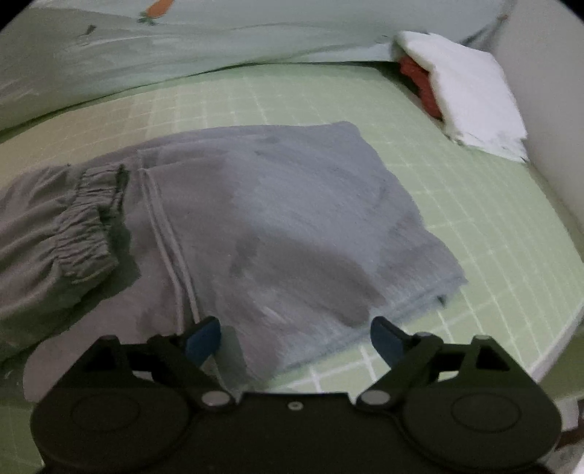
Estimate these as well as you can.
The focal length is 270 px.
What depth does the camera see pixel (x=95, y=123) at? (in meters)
0.335
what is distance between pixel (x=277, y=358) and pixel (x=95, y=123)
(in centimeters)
47.9
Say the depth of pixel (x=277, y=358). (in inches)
6.3
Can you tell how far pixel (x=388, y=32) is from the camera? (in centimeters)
42.5
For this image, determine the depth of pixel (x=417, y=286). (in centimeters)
19.5
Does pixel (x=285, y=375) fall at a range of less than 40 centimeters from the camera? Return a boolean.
true
